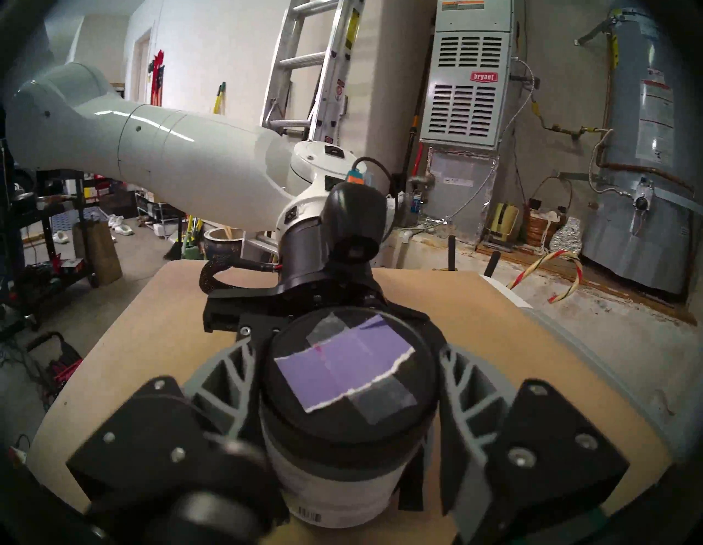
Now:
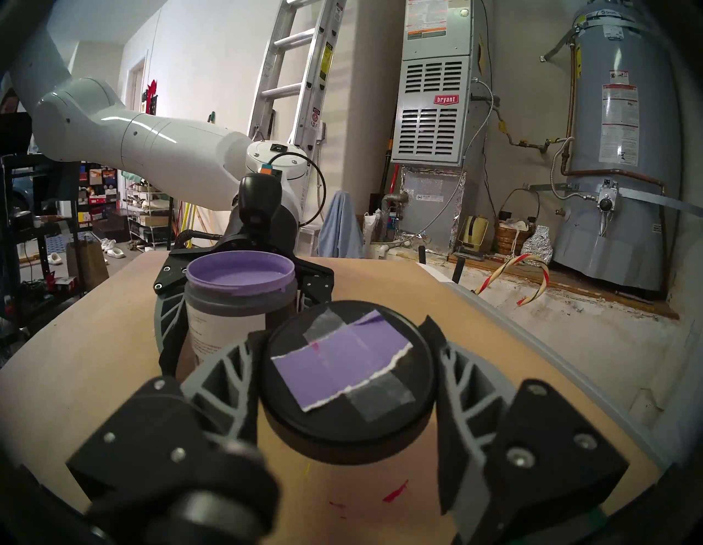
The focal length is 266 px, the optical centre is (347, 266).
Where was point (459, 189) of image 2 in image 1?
[492, 174]
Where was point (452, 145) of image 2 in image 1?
[489, 127]
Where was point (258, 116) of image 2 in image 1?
[275, 87]
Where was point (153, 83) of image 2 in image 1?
[160, 53]
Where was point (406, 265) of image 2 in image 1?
[470, 280]
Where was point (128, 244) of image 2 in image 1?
[136, 220]
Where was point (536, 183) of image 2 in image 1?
[566, 170]
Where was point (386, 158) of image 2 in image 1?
[410, 135]
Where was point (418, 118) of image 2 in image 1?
[451, 95]
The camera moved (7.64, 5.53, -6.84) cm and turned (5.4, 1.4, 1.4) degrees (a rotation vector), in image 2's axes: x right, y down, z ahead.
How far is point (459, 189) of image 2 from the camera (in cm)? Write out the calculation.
Same point in image 1: (492, 174)
Lens distortion: too large to triangulate
Depth by eye ≈ 135.2 cm
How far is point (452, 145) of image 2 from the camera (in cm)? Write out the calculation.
Same point in image 1: (489, 127)
Lens distortion: too large to triangulate
Depth by eye ≈ 118.8 cm
